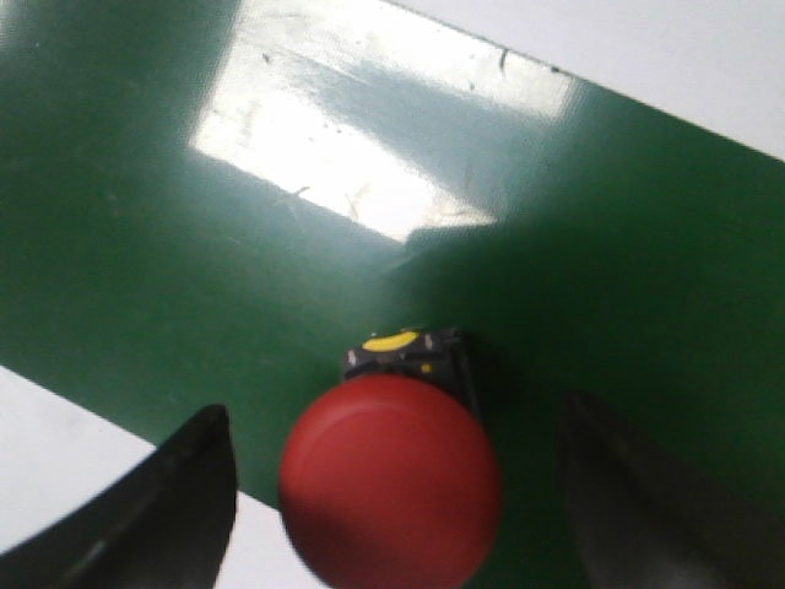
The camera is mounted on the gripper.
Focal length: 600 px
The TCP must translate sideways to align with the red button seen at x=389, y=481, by 3 millimeters to the left.
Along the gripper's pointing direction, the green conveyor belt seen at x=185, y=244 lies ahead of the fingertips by 79 millimeters.
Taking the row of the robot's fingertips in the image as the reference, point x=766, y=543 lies below it.
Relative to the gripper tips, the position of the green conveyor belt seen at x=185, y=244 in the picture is higher.
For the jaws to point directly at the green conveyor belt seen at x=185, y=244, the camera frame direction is up.
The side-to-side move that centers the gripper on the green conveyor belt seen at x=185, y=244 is 66 millimeters to the left.
